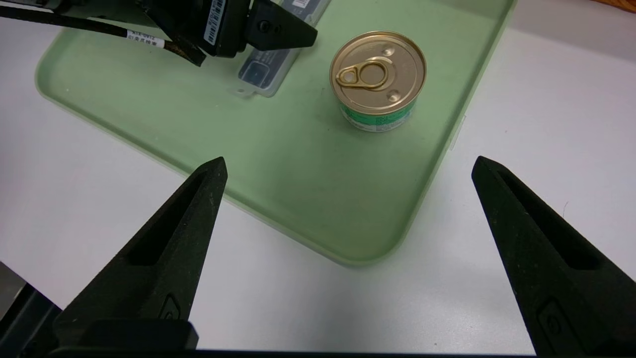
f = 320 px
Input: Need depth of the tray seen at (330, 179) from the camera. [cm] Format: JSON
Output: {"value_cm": 25}
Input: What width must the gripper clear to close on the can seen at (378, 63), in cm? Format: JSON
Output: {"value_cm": 7}
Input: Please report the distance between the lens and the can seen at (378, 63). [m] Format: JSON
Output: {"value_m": 0.23}
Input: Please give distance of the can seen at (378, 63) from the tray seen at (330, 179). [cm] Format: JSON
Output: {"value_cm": 9}
